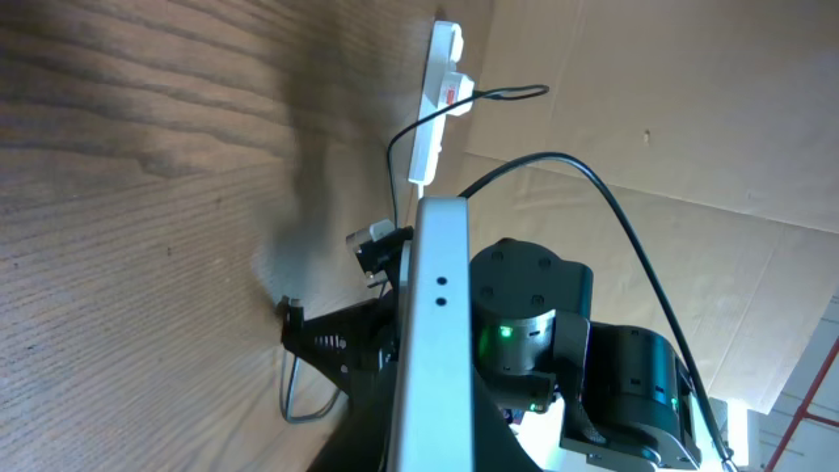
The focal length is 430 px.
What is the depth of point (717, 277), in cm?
89.3
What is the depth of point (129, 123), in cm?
16.8
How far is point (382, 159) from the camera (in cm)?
46.7
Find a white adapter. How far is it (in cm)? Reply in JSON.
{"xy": [447, 84], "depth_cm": 52.0}
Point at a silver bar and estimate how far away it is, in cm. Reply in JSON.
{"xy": [433, 404], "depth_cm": 7.1}
